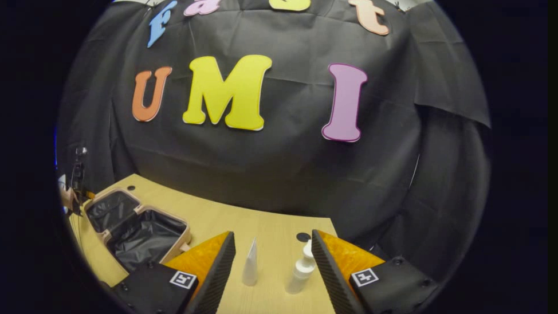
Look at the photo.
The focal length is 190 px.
depth at the small pink suitcase at (138, 227): 43.9 centimeters.
camera range to the spot at (393, 126): 64.2 centimeters.
depth at the white pump bottle at (301, 271): 32.8 centimeters.
camera depth of the wooden table at (227, 218): 68.8 centimeters.
the spot at (230, 128) to the wooden table at (227, 218) dist: 40.3 centimeters.
spatial distance the spot at (393, 126) to the white pump bottle at (301, 271): 65.8 centimeters.
